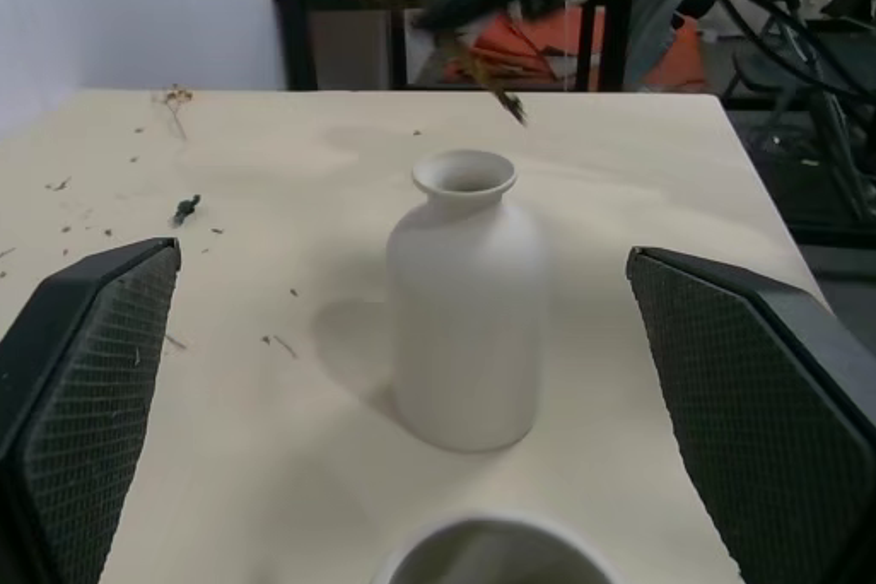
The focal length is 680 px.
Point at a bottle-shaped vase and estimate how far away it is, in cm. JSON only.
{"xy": [461, 306], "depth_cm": 28.3}
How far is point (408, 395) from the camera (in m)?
0.321
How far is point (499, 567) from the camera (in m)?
0.177
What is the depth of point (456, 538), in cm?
17.0
